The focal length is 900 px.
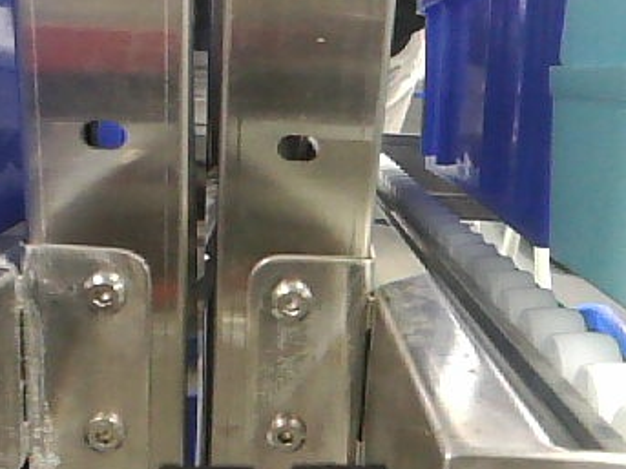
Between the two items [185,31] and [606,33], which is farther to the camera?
[606,33]

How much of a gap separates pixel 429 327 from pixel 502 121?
35.2cm

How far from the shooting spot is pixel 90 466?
28.5 cm

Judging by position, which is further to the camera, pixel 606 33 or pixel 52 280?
pixel 606 33

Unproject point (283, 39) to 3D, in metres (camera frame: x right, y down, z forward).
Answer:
(-0.008, -0.054, 0.253)

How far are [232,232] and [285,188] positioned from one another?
2.0 cm

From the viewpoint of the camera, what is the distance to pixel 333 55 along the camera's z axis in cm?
25.4

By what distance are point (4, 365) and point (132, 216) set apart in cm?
5.8

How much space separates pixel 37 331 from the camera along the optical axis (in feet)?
0.89

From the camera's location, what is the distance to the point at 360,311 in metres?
0.28

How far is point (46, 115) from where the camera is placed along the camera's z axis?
252mm

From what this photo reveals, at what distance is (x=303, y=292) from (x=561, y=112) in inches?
8.99

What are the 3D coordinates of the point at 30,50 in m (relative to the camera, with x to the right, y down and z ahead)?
(-0.078, -0.051, 0.245)

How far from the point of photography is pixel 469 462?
0.16 metres

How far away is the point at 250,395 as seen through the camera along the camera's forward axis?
0.28 m

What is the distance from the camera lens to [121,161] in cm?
25.7

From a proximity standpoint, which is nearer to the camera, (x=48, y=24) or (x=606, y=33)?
(x=48, y=24)

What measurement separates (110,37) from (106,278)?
0.233 feet

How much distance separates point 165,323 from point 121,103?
69 mm

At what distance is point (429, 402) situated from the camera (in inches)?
7.27

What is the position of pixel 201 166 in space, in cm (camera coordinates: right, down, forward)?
(-3.4, -2.0, 27.1)
